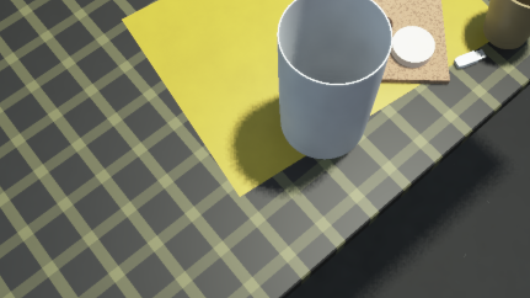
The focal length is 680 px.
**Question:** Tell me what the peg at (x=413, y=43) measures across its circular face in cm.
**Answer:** 5 centimeters

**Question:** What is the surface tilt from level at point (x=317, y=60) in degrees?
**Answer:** 88 deg

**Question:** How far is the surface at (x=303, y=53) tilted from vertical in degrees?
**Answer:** 1 deg

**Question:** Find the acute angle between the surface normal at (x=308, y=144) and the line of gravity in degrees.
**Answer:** 88 deg

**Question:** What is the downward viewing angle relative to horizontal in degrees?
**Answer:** 67 deg

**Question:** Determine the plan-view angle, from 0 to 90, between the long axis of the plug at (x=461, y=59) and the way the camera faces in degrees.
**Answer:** 70 deg

